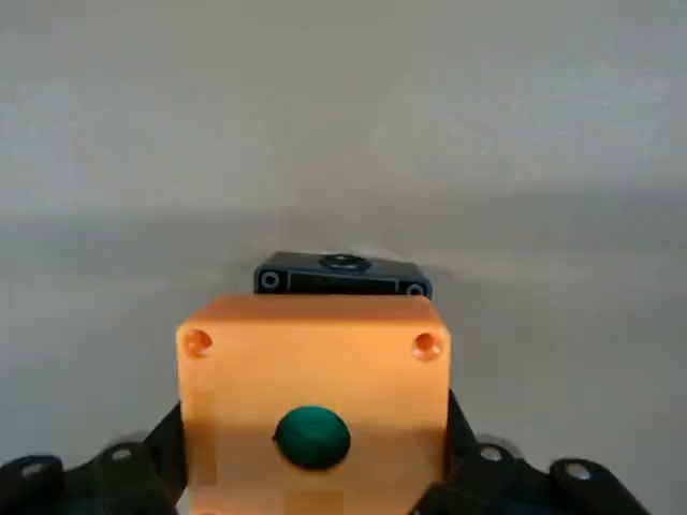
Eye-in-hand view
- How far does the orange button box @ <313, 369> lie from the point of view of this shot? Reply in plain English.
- In this image, the depth of the orange button box @ <313, 369> is roughly 11.4 centimetres.
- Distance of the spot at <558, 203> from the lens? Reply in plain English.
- From the viewpoint of this photo, the spot at <558, 203> is 18.5 centimetres away.
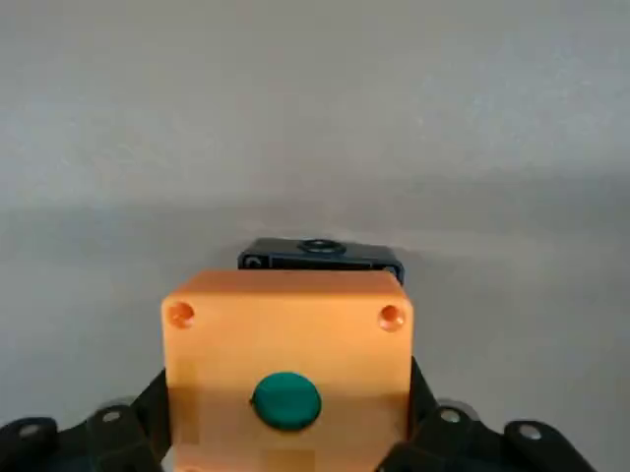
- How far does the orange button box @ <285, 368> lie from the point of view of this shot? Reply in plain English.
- In this image, the depth of the orange button box @ <285, 368> is roughly 11.5 centimetres.
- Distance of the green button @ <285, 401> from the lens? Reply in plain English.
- From the viewpoint of this photo, the green button @ <285, 401> is 11.7 centimetres away.
